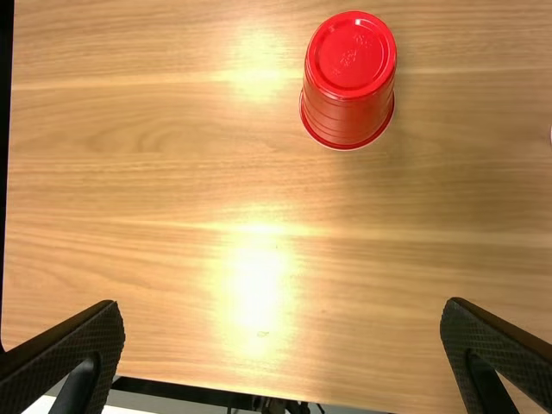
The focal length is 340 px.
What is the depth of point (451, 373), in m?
0.328
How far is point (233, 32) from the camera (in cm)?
36.3
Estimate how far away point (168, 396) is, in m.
0.397
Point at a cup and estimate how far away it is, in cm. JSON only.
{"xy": [348, 97], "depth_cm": 23.5}
